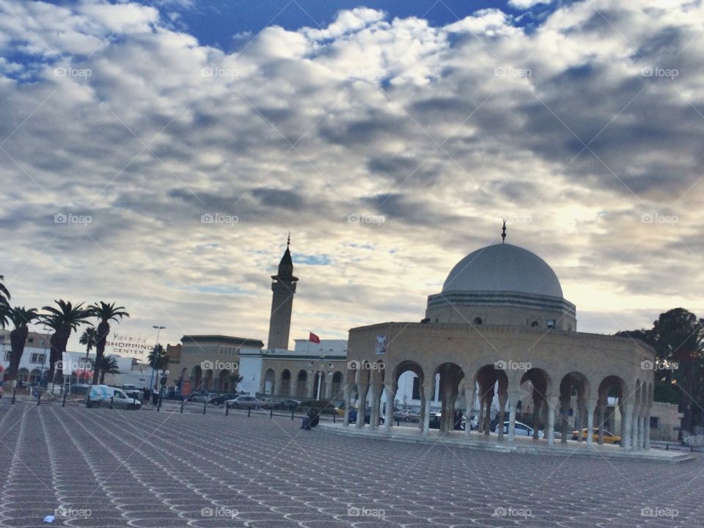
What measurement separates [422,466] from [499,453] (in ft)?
27.9

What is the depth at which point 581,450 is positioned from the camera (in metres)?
28.2

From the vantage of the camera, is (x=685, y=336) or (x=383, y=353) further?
(x=685, y=336)

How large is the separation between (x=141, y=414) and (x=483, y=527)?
2737 centimetres

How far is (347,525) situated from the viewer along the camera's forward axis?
8.85 meters

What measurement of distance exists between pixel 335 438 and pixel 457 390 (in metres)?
10.8

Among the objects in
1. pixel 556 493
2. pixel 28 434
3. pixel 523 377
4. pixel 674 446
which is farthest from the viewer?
pixel 674 446

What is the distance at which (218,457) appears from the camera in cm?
1606

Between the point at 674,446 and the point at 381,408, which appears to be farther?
the point at 381,408

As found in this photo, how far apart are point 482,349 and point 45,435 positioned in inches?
684

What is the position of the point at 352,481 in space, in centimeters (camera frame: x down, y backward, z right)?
(408, -1359, 1)

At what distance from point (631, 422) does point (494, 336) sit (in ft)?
24.1

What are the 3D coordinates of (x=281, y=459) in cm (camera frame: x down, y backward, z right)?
(457, -1692, -165)

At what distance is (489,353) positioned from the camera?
1163 inches

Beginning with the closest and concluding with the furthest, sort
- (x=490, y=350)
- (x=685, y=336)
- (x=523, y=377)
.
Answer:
(x=490, y=350)
(x=523, y=377)
(x=685, y=336)

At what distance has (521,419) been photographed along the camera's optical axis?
5572 cm

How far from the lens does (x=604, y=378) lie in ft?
101

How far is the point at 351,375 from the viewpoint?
3466 cm

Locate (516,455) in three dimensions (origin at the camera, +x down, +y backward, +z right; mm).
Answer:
(6765, -25625, 5830)

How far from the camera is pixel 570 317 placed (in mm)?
37875

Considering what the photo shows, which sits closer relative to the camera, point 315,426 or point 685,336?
point 315,426

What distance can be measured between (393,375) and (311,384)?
43.9 m

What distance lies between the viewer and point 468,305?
3612 centimetres
